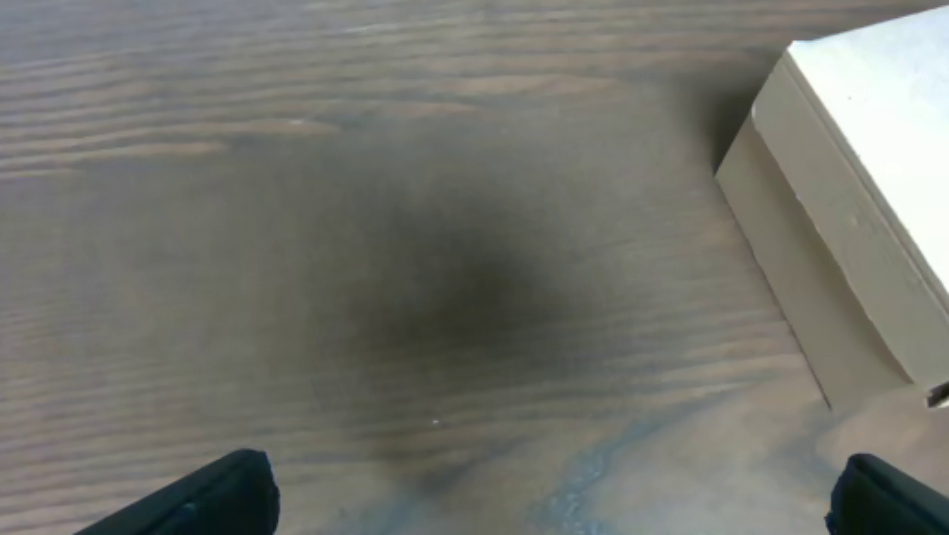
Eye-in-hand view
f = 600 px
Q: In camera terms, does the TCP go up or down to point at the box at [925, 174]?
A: Up.
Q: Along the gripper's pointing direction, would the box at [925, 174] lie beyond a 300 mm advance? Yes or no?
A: No.
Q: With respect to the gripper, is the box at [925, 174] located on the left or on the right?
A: It's right for the box at [925, 174].
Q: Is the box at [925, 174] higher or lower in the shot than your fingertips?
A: The box at [925, 174] is higher in the shot.
